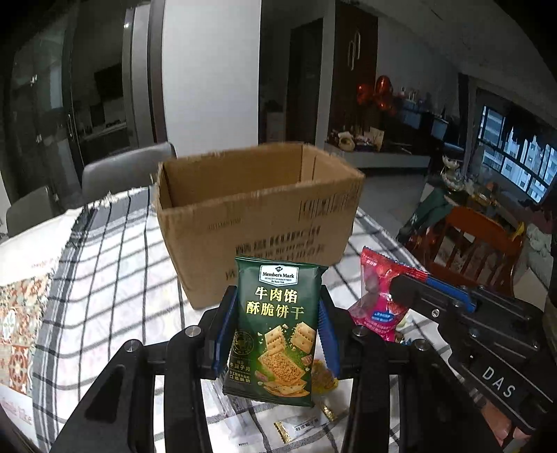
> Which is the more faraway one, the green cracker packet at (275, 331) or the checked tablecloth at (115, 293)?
The checked tablecloth
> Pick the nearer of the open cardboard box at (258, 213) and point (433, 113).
The open cardboard box at (258, 213)
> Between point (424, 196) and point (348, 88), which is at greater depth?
Point (348, 88)
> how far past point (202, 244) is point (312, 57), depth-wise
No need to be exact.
186 centimetres
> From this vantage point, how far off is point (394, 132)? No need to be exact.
245 centimetres
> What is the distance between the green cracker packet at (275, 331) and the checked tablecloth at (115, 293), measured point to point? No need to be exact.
30 centimetres
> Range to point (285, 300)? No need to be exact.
11 centimetres
